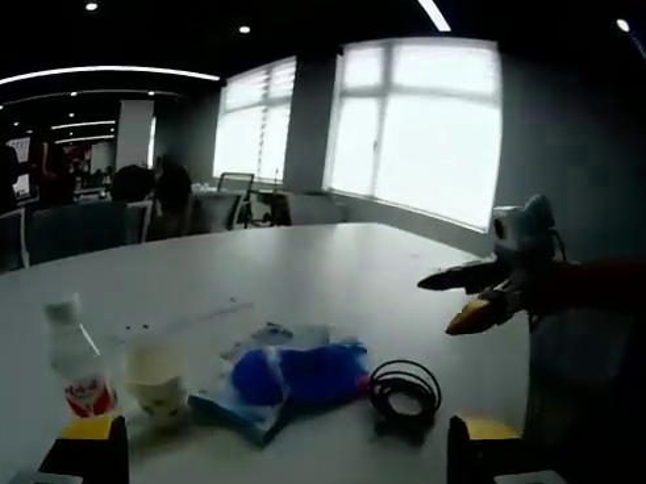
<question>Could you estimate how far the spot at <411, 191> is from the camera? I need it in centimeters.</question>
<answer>239.2cm</answer>
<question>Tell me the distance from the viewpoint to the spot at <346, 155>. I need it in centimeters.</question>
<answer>281.0cm</answer>
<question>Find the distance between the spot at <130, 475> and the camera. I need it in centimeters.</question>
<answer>15.0cm</answer>
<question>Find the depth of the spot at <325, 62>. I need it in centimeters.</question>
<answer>264.5cm</answer>
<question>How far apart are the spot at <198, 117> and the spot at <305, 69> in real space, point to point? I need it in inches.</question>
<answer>100.3in</answer>
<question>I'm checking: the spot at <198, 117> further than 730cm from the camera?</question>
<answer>No</answer>
